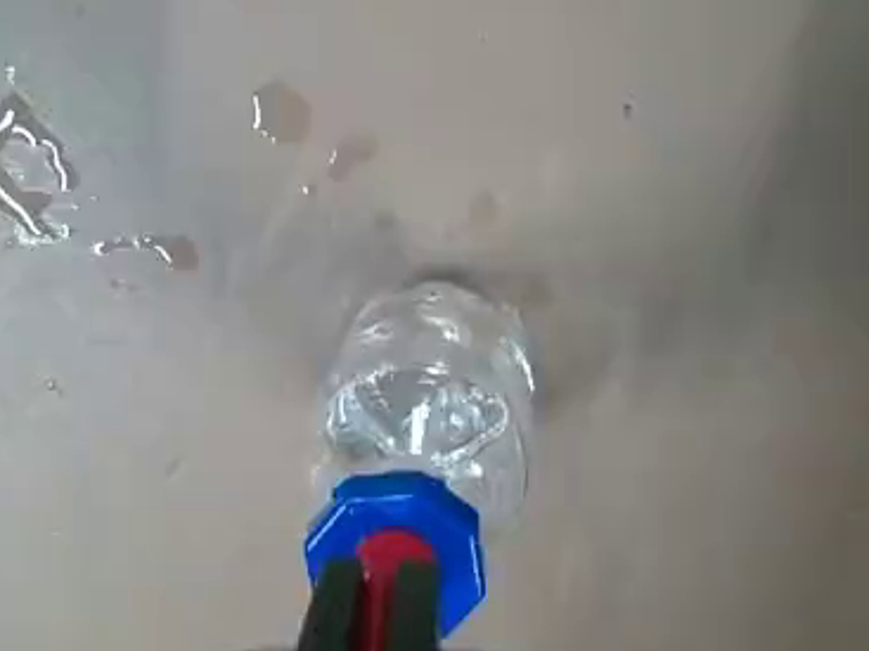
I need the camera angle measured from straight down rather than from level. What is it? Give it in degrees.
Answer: 20
